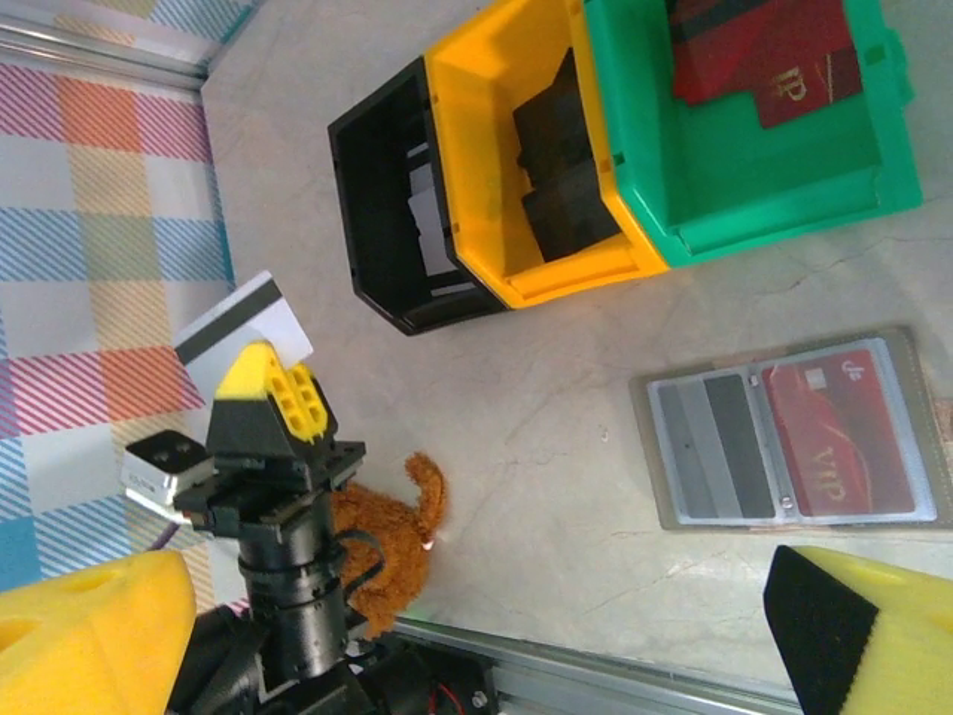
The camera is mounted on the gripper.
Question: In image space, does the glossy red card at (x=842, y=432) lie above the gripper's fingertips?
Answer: yes

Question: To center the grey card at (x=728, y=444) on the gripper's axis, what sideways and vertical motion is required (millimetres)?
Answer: right by 153 millimetres / down by 127 millimetres

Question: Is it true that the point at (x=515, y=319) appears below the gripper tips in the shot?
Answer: no

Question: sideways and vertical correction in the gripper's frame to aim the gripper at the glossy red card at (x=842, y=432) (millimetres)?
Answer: right by 196 millimetres / down by 99 millimetres

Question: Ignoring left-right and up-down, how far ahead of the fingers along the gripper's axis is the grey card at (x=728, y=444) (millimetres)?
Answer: about 223 millimetres

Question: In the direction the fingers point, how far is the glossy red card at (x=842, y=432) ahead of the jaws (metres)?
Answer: about 0.193 metres

